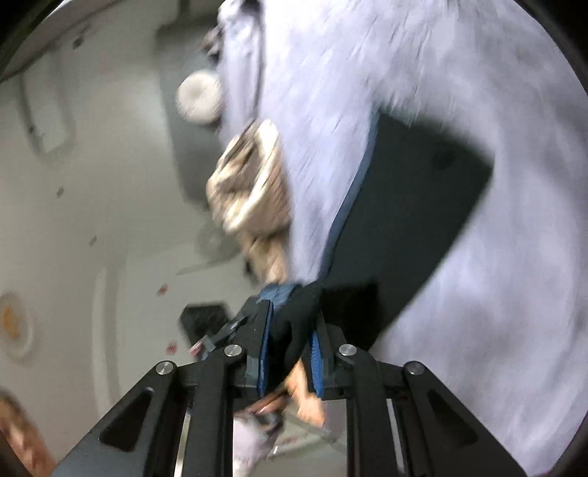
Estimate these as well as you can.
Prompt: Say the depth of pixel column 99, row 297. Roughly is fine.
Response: 1.8 m.

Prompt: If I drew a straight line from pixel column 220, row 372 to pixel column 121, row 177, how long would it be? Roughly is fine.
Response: 2.2 m.

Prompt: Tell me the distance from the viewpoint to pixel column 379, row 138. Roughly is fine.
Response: 0.2 m.

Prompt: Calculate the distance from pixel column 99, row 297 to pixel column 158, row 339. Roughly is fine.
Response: 0.9 m.

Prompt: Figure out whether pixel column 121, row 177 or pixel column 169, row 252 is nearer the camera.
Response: Pixel column 121, row 177.

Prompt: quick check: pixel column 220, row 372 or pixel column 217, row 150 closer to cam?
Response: Pixel column 220, row 372.

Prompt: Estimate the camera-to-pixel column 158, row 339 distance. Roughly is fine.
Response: 1.8 m.

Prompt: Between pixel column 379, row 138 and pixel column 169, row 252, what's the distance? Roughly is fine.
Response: 2.6 m.

